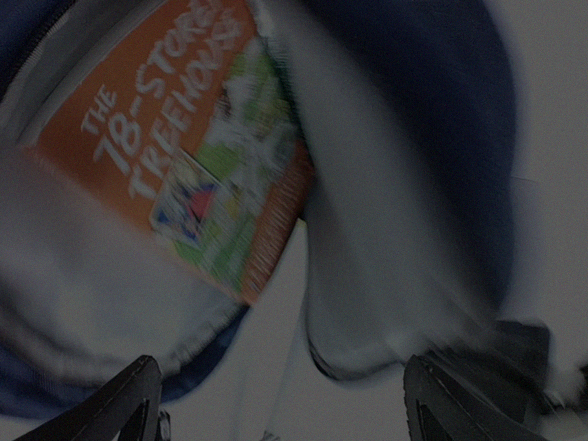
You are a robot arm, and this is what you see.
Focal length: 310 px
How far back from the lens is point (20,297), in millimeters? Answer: 96 mm
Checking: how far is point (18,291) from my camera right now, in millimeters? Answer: 95 mm
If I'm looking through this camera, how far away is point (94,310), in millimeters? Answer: 132 mm
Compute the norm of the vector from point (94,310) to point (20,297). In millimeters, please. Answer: 41 mm
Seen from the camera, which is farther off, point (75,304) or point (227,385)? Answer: point (227,385)
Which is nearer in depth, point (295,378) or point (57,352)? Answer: point (57,352)
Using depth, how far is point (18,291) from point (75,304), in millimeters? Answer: 31 mm
